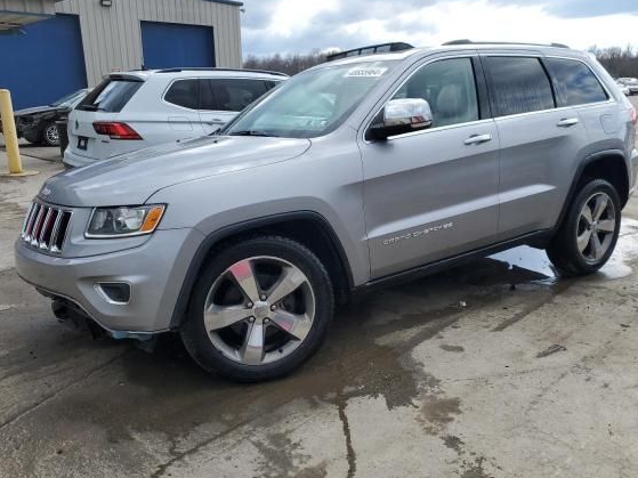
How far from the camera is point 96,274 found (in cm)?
288

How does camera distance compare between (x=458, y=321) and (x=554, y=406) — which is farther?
(x=458, y=321)

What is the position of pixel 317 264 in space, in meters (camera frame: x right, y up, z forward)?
(-0.01, -0.14, 3.34)

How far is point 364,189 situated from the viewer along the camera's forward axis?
3.47 metres

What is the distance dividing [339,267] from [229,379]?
2.87 ft

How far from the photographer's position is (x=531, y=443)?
8.94ft

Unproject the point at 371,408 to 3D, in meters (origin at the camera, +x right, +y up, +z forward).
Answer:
(0.27, -0.86, 3.06)

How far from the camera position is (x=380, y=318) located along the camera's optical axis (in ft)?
14.0

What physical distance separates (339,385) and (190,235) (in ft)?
3.84

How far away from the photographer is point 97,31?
23.0m

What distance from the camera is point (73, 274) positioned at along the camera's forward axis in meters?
2.93

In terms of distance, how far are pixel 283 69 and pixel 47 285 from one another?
28.7 m

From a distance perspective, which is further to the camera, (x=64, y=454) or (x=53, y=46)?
(x=53, y=46)

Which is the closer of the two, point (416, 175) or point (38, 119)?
point (416, 175)

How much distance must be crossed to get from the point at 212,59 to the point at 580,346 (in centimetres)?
2523

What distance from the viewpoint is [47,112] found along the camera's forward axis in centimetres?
1603

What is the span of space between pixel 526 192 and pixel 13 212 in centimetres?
659

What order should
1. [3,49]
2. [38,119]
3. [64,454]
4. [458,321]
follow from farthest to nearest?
[3,49] → [38,119] → [458,321] → [64,454]

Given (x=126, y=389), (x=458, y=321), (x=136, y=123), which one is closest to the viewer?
(x=126, y=389)

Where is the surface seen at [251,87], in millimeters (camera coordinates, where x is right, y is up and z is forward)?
(-917, 2070, 8262)

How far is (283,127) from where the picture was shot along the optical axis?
3857 millimetres

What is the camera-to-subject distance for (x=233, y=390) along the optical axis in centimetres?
328

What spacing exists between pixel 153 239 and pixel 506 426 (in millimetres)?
1901
